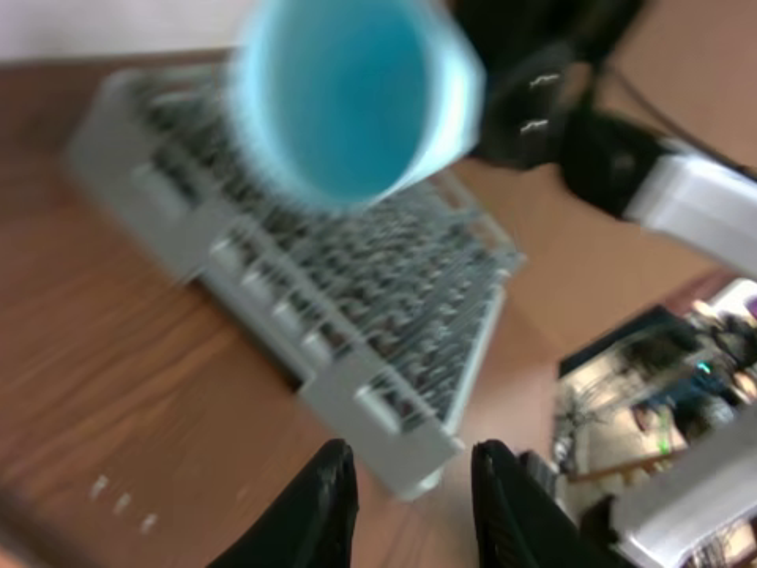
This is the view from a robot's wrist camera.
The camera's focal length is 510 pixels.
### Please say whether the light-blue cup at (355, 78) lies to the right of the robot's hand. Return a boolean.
false

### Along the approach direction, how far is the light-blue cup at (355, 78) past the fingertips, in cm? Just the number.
13.2

